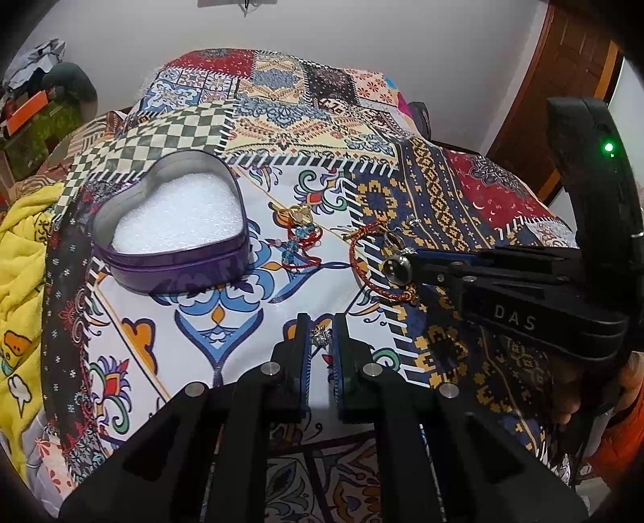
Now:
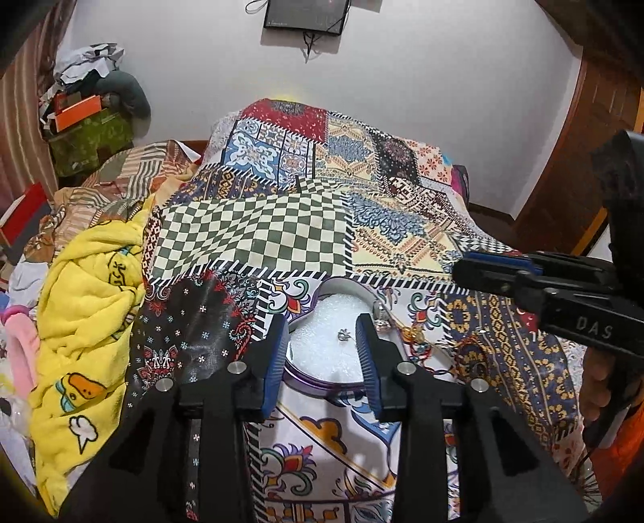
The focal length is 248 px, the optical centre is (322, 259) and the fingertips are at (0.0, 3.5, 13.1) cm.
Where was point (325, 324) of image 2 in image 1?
[160, 205]
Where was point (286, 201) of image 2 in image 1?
[171, 113]
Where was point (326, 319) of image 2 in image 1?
[163, 199]
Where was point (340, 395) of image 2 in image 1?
[169, 291]
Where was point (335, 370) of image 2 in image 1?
[150, 249]
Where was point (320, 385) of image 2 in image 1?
[124, 264]
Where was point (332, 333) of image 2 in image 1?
[162, 210]
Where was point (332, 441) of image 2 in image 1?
[145, 352]
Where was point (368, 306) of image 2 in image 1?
[224, 182]
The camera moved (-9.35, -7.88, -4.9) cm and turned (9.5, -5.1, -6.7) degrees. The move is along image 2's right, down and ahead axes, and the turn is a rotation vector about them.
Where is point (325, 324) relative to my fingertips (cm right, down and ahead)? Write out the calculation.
In image 1: (160, 205)
Lens distortion: too large to triangulate
Depth by eye ≈ 19.6 cm
Right of the camera ≈ 0.2 cm
Down from the camera ≈ 5.3 cm
Offset = (right, down, depth) − fingertips = (0.2, 5.3, 19.6) − (0.0, 3.5, 13.1) = (0.2, 1.8, 6.5) cm
Between the fingers? no
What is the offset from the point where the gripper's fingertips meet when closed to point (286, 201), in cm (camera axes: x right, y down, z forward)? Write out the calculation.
In image 1: (171, 113)
Lens distortion: too large to triangulate
Depth by eye ≈ 30.4 cm
Right of the camera ≈ -4.6 cm
Down from the camera ≈ -7.3 cm
Offset = (right, down, depth) − fingertips = (-4.6, -7.3, 30.4) − (0.0, 3.5, 13.1) = (-4.6, -10.8, 17.3) cm
Between the fingers? no
